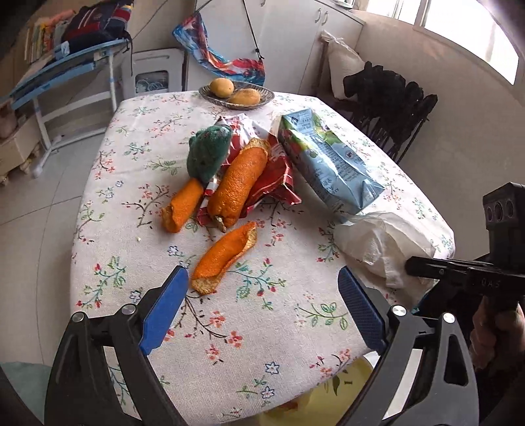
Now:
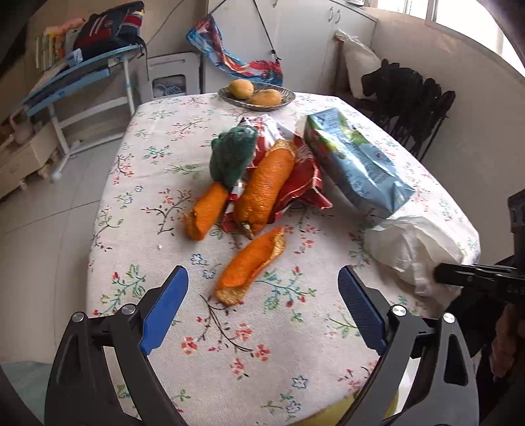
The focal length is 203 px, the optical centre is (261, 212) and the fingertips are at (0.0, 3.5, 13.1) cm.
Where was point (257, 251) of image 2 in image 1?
[230, 243]
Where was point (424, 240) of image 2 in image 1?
[394, 235]
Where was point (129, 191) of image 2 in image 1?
[110, 186]
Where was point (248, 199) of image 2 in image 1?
[222, 194]
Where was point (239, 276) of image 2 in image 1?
[213, 266]
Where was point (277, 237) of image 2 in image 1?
[249, 231]
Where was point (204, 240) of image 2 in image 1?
[180, 233]
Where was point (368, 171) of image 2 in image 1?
[339, 170]
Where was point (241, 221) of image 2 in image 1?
[215, 214]
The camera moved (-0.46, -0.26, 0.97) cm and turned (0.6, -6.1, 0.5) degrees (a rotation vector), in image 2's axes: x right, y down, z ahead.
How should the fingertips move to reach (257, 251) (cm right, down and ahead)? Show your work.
Match in image 1: (230, 243)
Lens distortion: small
Corrected for the turn = (230, 243) rotated by (-0.6, 6.1, -0.5) degrees = (252, 245)
Disparity in y = 245 - 251 = -6 px, too small to triangulate
Depth by eye: about 13.2 cm
Right of the camera = (x - centre x) * depth / focal length = (257 - 261) * 13.2 / 203 = -0.3 cm
Down from the camera = (y - centre y) * depth / focal length = (251 - 212) * 13.2 / 203 = 2.5 cm
From the fingertips = (right, down, depth) - fingertips = (-0.3, 2.5, 13.2) - (0.0, 3.5, 13.1) = (-0.3, -1.0, 0.1) cm
Is that point where the fingertips would close? yes
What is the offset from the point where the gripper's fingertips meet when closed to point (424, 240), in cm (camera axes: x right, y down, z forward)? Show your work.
Match in image 1: (394, 235)
Lens distortion: too large to triangulate
Depth by eye: about 12.8 cm
Right of the camera: about 13.7 cm
Down from the camera: about 2.3 cm
From the fingertips = (right, down, depth) - fingertips = (13.7, 2.3, 12.8) - (0.0, 3.5, 13.1) = (13.7, -1.2, -0.3) cm
Is that point where the fingertips would close? no
